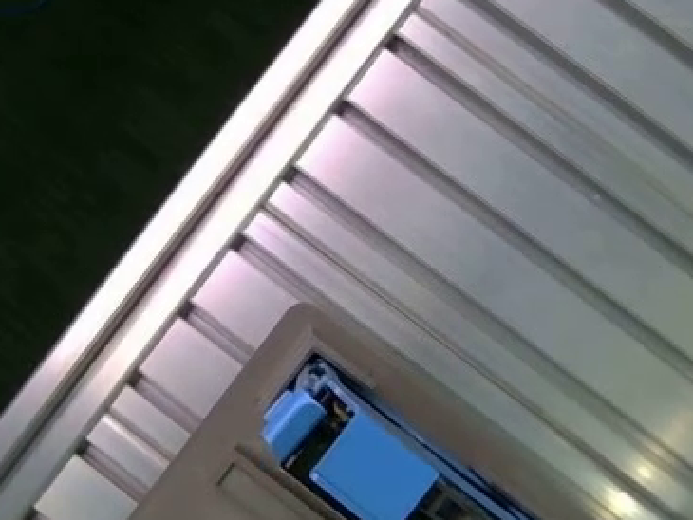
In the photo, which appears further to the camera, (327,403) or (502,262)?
(502,262)

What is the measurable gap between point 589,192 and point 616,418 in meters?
0.106

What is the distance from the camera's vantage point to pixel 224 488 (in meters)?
0.326

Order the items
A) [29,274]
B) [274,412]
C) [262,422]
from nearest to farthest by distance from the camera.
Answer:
[274,412] → [262,422] → [29,274]

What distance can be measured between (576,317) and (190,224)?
0.606 ft

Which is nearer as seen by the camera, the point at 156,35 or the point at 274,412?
the point at 274,412

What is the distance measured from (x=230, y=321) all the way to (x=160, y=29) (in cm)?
93.8

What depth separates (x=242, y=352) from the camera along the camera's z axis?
348 mm

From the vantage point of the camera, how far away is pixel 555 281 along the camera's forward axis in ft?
1.158

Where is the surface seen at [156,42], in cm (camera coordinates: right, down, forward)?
(-29.8, -34.1, 116.3)

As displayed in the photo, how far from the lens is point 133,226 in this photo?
3.739 ft

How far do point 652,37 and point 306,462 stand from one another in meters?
0.278

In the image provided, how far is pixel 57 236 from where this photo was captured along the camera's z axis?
3.726 ft

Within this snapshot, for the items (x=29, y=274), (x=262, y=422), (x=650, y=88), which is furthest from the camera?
(x=29, y=274)

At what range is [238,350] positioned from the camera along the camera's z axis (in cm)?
34.8

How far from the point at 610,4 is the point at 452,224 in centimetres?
13.0

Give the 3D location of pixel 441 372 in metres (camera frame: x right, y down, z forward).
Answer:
(0.043, 0.052, 0.349)

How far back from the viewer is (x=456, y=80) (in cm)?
35.7

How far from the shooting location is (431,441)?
338mm

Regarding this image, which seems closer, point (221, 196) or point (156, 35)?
point (221, 196)

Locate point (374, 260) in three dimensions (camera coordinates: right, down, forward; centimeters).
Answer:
(1.3, 0.1, 35.1)

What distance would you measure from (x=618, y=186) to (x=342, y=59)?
14.2 centimetres

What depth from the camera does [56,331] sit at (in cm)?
112.6
